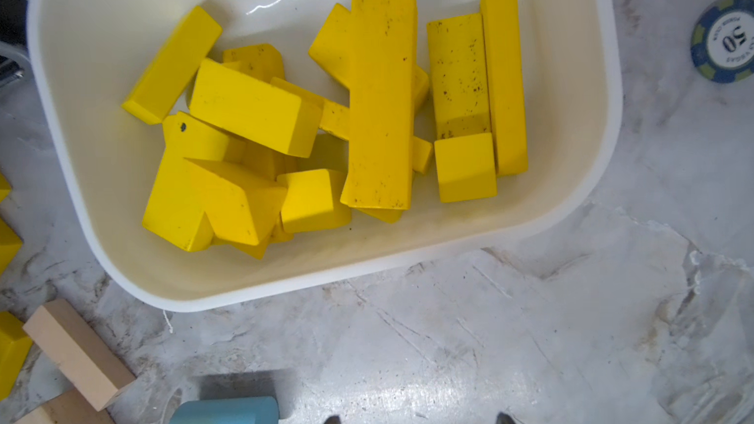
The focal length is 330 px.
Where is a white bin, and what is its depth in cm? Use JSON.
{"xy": [109, 4], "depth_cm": 16.0}
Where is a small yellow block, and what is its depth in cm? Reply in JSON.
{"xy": [463, 154], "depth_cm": 16.7}
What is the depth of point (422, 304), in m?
0.213
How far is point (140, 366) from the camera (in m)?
0.238
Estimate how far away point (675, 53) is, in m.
0.183
